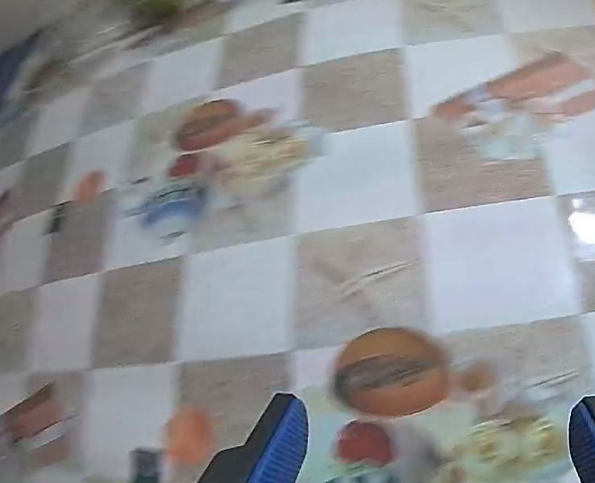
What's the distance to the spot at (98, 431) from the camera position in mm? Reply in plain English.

The photo places the spot at (98, 431) at a depth of 251 mm.

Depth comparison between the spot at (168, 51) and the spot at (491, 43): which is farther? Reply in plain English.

Between the spot at (168, 51) and the spot at (491, 43), the greater distance from the camera belongs to the spot at (168, 51).

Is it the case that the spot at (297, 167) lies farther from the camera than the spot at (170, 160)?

no

